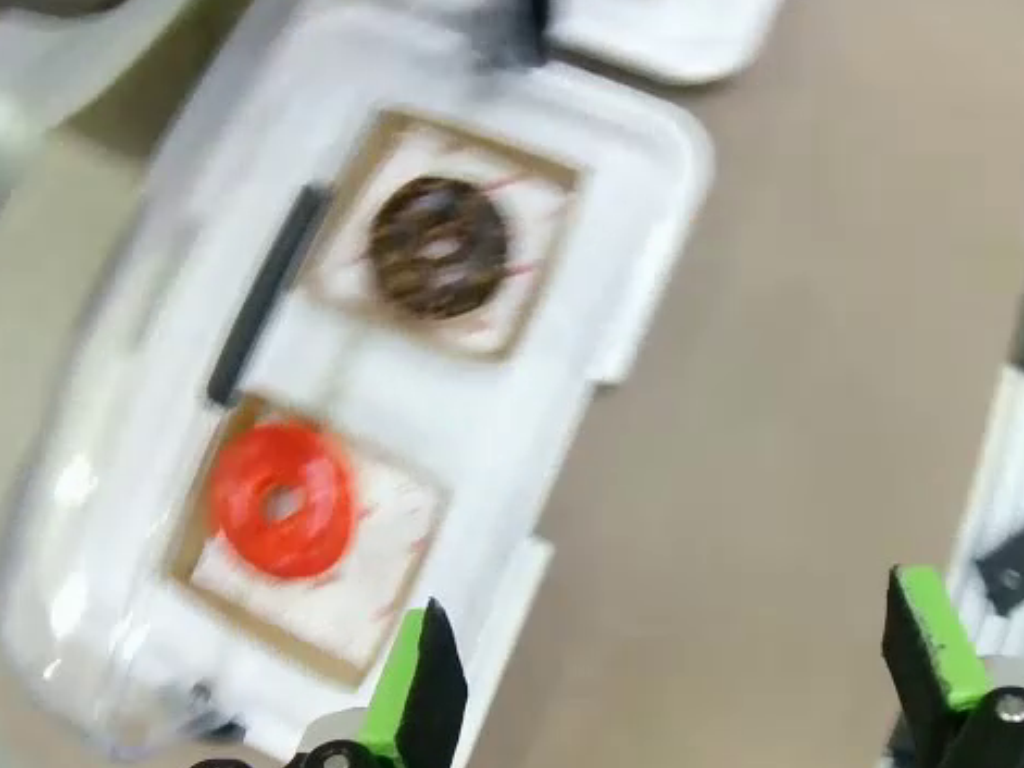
If the camera were level and pointing due north, would the red donut at pixel column 281, row 497 be toward the west or east?
West
Imagine wiping the image blank with a sideways stroke beginning at the left border. Does the red donut at pixel column 281, row 497 vanish ahead of the centre point?
Yes
